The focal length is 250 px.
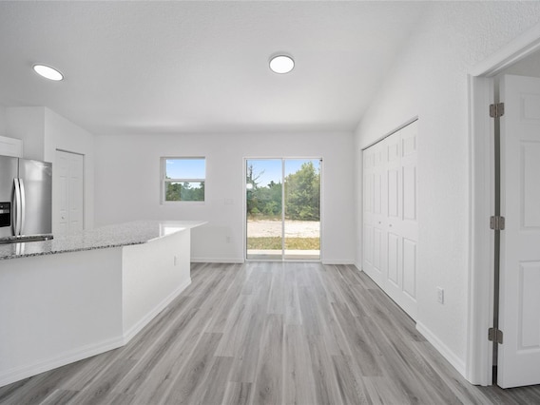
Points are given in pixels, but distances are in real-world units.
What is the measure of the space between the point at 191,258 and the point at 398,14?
4725 millimetres

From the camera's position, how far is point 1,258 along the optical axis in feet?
5.18

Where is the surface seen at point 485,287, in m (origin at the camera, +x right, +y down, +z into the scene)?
(1.46, 0.58, 1.70)

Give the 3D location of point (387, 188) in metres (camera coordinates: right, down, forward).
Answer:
(1.55, -0.18, 3.32)

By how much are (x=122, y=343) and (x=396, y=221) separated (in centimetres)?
306

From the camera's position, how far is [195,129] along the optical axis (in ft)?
15.6

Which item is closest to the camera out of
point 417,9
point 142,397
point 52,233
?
point 142,397

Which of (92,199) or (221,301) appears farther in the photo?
(92,199)

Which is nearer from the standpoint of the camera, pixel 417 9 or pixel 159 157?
pixel 417 9

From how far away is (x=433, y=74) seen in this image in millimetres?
2186

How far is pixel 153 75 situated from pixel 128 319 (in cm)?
283

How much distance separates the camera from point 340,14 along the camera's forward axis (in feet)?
7.68

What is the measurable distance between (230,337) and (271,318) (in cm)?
51

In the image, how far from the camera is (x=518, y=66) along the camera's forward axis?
181 centimetres

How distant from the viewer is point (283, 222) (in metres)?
4.94

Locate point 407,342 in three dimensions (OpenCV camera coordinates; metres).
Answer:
(1.18, 1.20, 2.16)

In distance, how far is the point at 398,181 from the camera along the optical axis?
3007mm

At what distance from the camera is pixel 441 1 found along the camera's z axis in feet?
6.74

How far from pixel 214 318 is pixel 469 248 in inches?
91.0

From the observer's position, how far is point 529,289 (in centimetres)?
164

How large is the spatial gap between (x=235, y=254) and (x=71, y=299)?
3082 millimetres

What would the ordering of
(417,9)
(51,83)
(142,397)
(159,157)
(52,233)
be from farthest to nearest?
1. (159,157)
2. (52,233)
3. (51,83)
4. (417,9)
5. (142,397)

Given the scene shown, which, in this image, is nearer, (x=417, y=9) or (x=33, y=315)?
(x=33, y=315)
